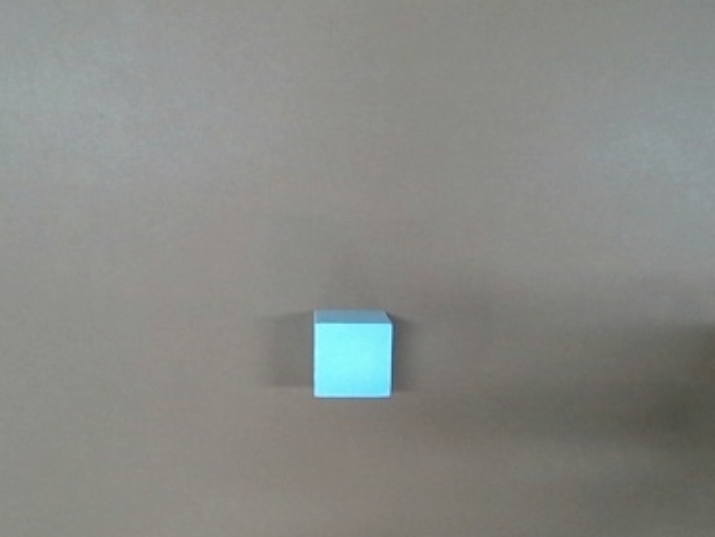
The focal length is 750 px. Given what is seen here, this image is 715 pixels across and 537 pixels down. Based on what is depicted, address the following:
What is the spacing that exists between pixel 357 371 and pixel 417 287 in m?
0.099

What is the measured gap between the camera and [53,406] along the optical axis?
628mm

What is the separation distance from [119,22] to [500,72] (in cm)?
31.1

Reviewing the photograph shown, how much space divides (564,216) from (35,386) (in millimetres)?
474

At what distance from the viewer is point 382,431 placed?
654 millimetres

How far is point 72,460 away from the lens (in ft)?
2.081

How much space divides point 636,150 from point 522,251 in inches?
4.95

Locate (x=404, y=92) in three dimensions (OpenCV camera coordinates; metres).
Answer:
(0.037, -0.143, 0.624)

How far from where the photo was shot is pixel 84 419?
24.86 inches

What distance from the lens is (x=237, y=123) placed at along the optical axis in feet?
2.021

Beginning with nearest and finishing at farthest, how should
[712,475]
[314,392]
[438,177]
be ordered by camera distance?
[314,392] < [438,177] < [712,475]

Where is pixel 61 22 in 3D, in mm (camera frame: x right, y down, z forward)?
(-237, -196, 596)

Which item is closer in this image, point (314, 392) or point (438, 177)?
point (314, 392)

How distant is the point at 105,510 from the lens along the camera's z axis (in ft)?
2.105

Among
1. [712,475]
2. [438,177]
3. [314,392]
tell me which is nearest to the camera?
[314,392]

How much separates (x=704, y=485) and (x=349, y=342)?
364 millimetres

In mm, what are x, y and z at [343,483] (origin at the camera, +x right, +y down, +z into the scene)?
(-12, 191, 656)

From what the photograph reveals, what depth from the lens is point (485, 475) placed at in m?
0.666

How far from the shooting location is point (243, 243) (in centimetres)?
62.7

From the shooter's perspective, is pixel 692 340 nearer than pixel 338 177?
No

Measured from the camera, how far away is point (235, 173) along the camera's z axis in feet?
2.035

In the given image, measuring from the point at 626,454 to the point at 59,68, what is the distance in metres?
0.586

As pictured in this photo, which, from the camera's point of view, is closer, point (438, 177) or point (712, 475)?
point (438, 177)
